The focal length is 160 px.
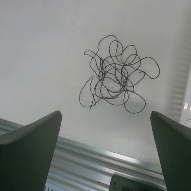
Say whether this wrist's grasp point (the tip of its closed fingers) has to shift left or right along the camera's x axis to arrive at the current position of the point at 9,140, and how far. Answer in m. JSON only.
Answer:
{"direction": "left", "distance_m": 0.052}

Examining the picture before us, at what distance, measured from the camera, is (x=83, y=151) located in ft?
1.259

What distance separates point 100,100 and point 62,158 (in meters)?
0.184

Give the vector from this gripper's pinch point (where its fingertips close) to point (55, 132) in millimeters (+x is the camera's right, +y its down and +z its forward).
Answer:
(-43, 13, -14)

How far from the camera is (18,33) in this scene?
450 millimetres

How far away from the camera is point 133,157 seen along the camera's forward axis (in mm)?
343

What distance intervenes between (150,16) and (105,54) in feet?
0.423

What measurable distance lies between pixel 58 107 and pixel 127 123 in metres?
0.182

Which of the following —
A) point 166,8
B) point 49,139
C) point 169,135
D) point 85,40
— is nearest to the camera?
point 169,135

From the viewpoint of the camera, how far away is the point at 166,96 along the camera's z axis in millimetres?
318

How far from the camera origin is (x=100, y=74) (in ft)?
1.204

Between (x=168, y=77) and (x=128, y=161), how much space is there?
8.18 inches

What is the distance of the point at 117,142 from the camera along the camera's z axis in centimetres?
35.5

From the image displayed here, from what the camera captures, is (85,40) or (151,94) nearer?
(151,94)

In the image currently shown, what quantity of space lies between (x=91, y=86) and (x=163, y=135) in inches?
10.86

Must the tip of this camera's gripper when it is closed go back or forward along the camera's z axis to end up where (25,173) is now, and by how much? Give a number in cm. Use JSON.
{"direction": "back", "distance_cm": 6.2}

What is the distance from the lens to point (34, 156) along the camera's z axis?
9.7 centimetres

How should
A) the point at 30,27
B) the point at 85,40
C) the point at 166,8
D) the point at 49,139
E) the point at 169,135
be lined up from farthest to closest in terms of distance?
the point at 30,27 → the point at 85,40 → the point at 166,8 → the point at 49,139 → the point at 169,135

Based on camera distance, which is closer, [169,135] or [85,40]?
[169,135]

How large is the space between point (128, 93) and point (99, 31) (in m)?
0.163

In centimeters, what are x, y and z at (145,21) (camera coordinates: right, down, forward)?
(11.2, -16.5, 33.4)

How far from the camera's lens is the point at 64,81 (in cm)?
39.9

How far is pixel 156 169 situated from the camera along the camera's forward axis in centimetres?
32.6

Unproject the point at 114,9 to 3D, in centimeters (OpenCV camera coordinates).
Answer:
(4.5, -20.1, 35.8)

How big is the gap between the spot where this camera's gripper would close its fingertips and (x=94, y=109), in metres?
0.225

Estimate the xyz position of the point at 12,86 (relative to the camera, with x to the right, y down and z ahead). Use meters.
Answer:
(-0.239, -0.026, 0.456)

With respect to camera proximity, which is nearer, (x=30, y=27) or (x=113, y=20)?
(x=113, y=20)
